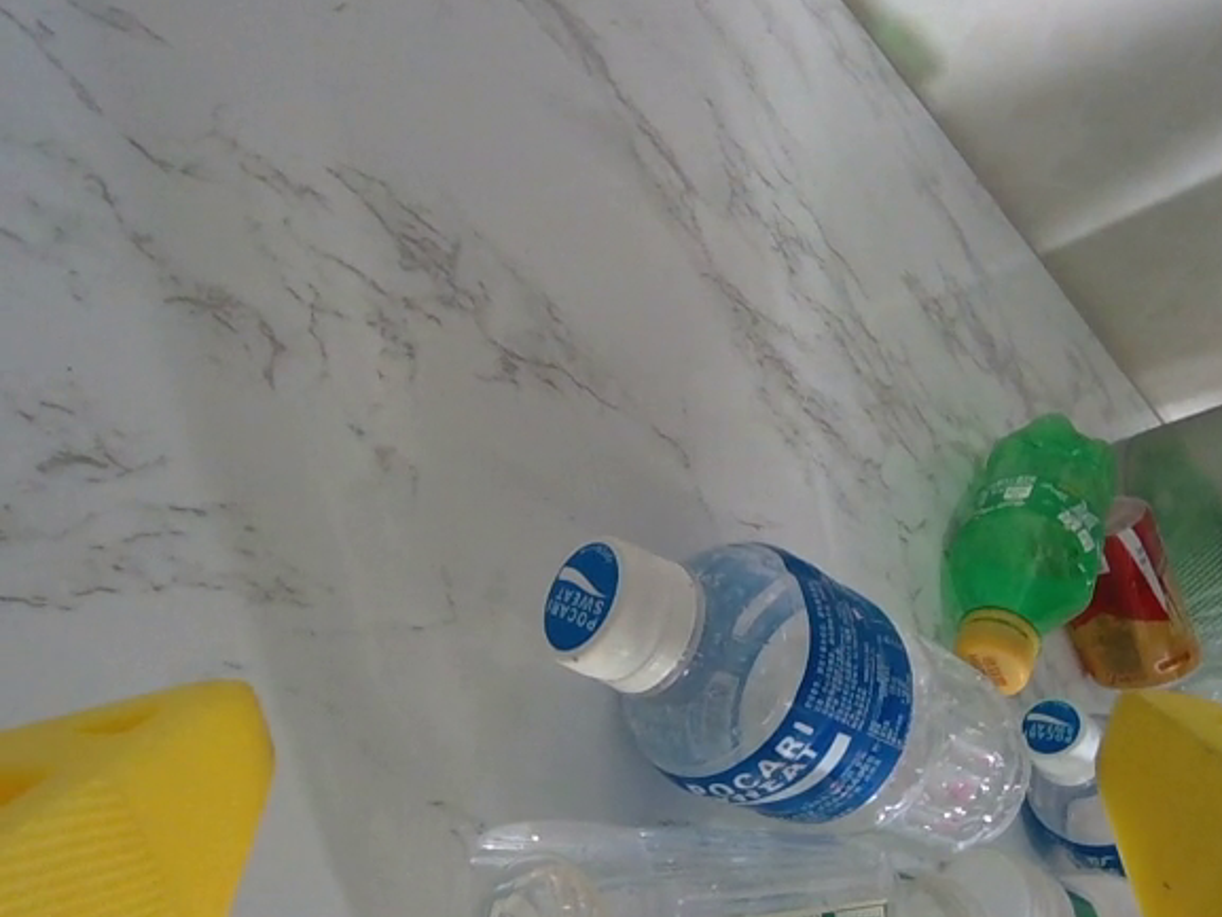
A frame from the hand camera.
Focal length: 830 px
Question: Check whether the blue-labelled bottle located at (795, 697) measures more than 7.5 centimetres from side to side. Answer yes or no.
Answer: No.

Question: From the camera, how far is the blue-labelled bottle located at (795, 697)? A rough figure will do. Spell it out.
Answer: Eighteen centimetres.

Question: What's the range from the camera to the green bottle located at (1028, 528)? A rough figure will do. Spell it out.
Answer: Thirty-five centimetres.

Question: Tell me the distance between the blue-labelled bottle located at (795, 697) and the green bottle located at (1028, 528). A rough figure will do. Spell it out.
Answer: Twenty-one centimetres.

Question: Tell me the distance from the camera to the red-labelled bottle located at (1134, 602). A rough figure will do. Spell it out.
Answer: Forty-three centimetres.

